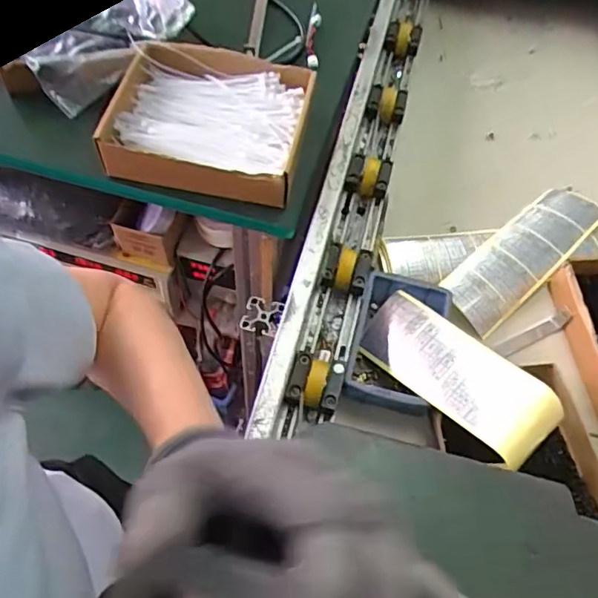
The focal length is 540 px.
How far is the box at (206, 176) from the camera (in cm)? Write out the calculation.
Edge pixels: (106, 107), (300, 145)
True size ≈ 23.0 cm
Size in pixels = √((300 − 106)² + (145 − 107)²) = 198 px
Distance from the camera = focal length × true size / size in pixels = 540 × 23.0 / 198 = 62.7 cm
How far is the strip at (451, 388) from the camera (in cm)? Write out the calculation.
Edge pixels: (379, 307), (544, 440)
True size ≈ 21.4 cm
Size in pixels = √((544 − 379)² + (440 − 307)²) = 212 px
Distance from the camera = focal length × true size / size in pixels = 540 × 21.4 / 212 = 54.5 cm
